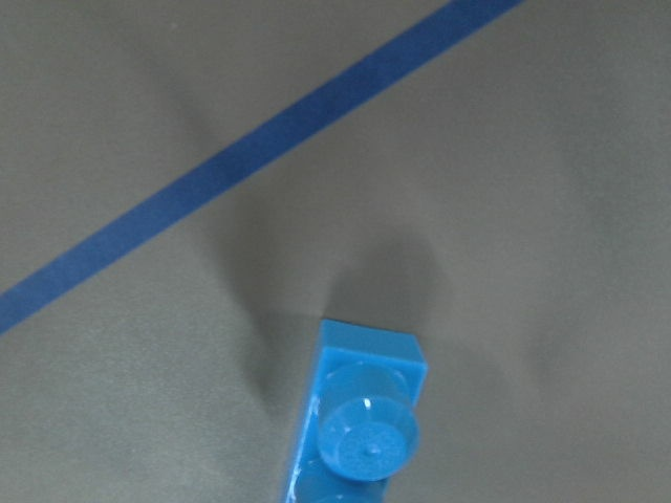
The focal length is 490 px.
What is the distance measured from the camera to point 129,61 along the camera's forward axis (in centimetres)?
13.0

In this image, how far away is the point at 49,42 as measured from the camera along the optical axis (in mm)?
127

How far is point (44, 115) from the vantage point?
0.437 feet

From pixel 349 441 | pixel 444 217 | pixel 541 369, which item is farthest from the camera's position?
pixel 541 369

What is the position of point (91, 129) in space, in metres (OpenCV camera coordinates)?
(-0.068, -0.035, 0.135)

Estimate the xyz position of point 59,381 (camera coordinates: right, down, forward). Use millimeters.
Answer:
(-92, 42, 161)

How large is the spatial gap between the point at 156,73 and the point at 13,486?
155 millimetres

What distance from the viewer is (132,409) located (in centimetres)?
16.6

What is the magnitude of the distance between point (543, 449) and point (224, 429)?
0.119 meters

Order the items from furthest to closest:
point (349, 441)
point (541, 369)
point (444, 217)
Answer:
point (541, 369), point (444, 217), point (349, 441)

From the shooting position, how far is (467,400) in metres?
0.175

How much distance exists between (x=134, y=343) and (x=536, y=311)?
0.437 feet

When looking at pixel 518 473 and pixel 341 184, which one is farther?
pixel 518 473

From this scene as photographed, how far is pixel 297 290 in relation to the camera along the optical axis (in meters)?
0.156

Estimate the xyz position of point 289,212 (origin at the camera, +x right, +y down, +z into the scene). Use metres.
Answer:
(-0.014, -0.013, 0.147)

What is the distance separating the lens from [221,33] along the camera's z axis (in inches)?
5.10

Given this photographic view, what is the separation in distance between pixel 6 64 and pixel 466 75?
12.4cm

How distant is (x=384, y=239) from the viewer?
0.152 m

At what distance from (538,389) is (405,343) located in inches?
2.26

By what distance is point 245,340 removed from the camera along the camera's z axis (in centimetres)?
16.1

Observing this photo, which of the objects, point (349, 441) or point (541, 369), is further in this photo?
point (541, 369)

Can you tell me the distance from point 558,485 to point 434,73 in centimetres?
16.4

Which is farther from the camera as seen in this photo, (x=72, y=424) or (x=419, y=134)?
(x=72, y=424)
